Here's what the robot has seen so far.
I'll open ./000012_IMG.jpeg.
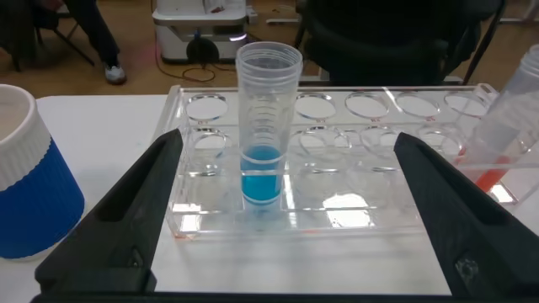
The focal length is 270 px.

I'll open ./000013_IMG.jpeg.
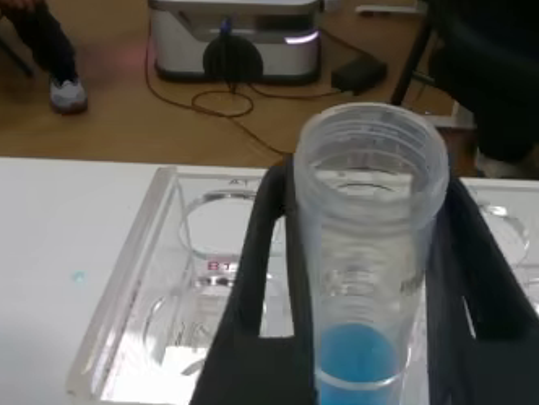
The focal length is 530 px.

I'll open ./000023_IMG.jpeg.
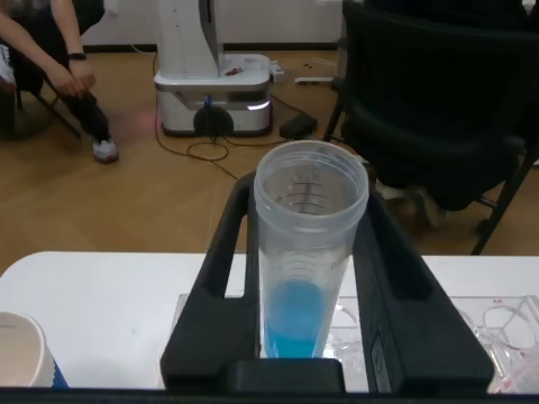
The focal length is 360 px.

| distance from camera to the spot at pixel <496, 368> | 0.271 metres |
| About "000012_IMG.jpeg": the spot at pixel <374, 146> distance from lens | 0.220 metres |
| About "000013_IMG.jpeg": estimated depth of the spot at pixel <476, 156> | 1.439 metres |
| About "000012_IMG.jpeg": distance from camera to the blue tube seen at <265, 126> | 0.134 metres |
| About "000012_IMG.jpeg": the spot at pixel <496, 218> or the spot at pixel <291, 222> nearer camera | the spot at pixel <496, 218> |
